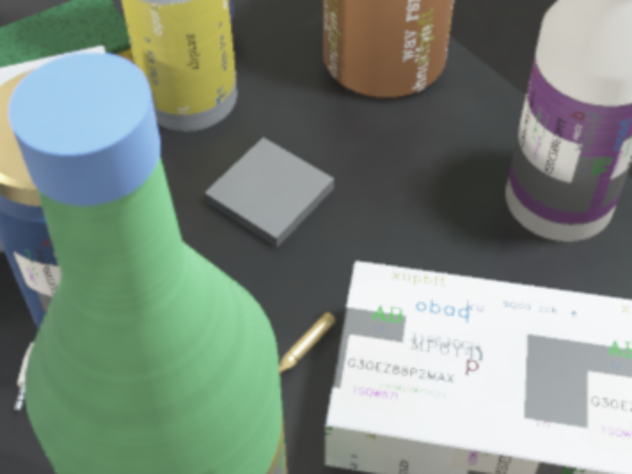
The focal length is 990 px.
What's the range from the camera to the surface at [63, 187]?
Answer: 20.8 centimeters
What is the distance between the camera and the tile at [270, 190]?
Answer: 56.6 centimeters
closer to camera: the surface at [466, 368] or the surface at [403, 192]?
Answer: The surface at [466, 368]
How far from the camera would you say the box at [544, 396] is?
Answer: 45.2 centimeters
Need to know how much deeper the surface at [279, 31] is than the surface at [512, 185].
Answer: 10.1 centimeters
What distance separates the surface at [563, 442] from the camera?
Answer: 44.0 centimeters
